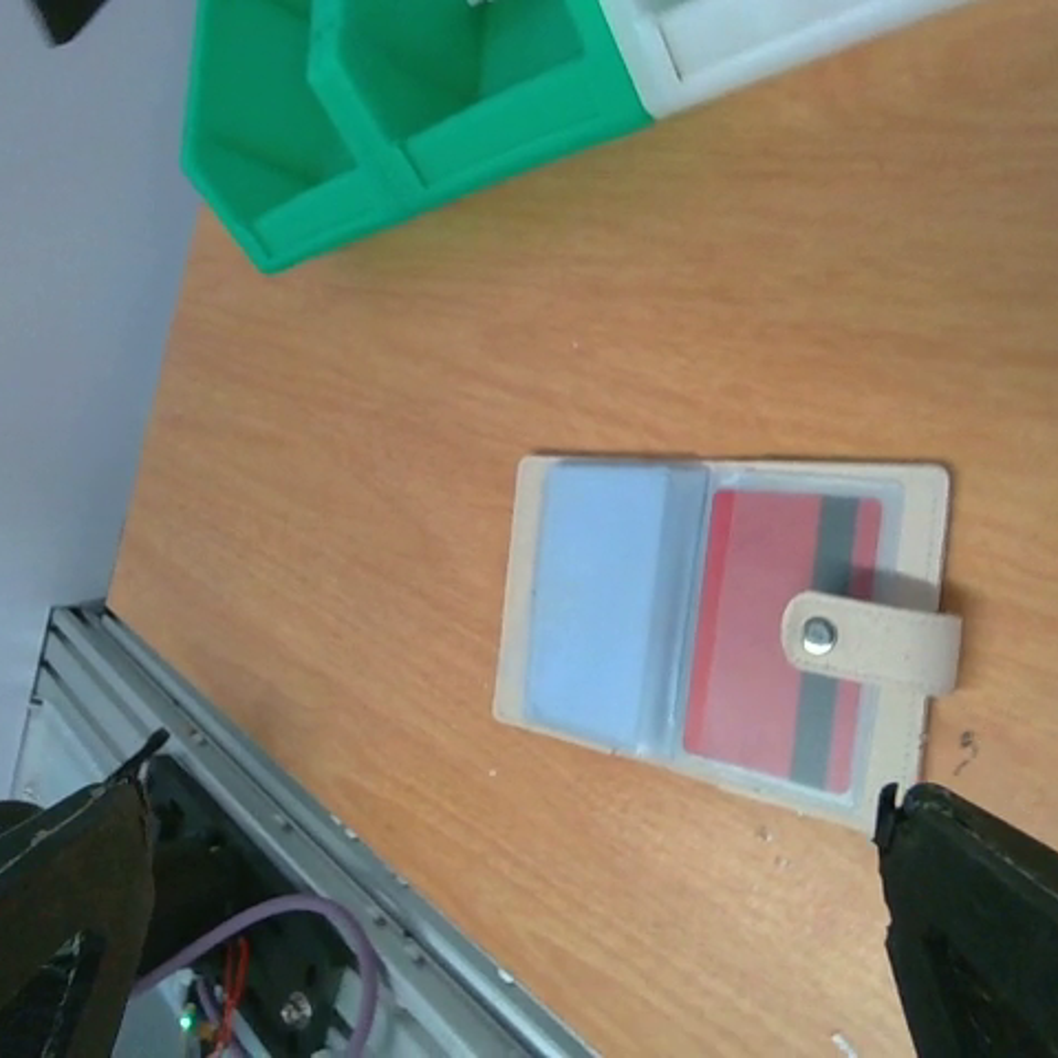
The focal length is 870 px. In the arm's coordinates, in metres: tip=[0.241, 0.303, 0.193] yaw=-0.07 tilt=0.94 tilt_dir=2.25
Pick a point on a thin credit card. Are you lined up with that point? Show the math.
Thin credit card: pixel (770, 717)
Where the gripper would land if lowered straight down: (988, 744)
Gap right in the picture: about -0.057 m
Gap up in the picture: about 0.005 m
Picture right, in the arm's axes = (cos(yaw), sin(yaw)) = (cos(-0.07), sin(-0.07)) = (0.998, -0.070)
Picture up, in the arm's axes = (-sin(yaw), cos(yaw)) = (0.070, 0.998)
Move = gap right * picture right + gap up * picture up = -0.057 * (0.998, -0.070) + 0.005 * (0.070, 0.998) = (-0.057, 0.009) m
New position = tip + move = (0.241, 0.303) + (-0.057, 0.009) = (0.184, 0.312) m
Length of the move = sqrt((-0.057)^2 + 0.009^2) = 0.058 m
Lined up (within 0.02 m)? 0.058 >= 0.02, so no
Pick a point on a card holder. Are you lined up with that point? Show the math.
Card holder: pixel (726, 622)
Where the gripper would land if lowered straight down: (988, 744)
Gap right in the picture: about -0.070 m
Gap up in the picture: about 0.034 m
Picture right, in the arm's axes = (cos(yaw), sin(yaw)) = (cos(-0.07), sin(-0.07)) = (0.998, -0.070)
Picture up, in the arm's axes = (-sin(yaw), cos(yaw)) = (0.070, 0.998)
Move = gap right * picture right + gap up * picture up = -0.070 * (0.998, -0.070) + 0.034 * (0.070, 0.998) = (-0.067, 0.039) m
New position = tip + move = (0.241, 0.303) + (-0.067, 0.039) = (0.174, 0.342) m
Length of the move = sqrt((-0.067)^2 + 0.039^2) = 0.078 m
Lined up (within 0.02 m)? 0.078 >= 0.02, so no
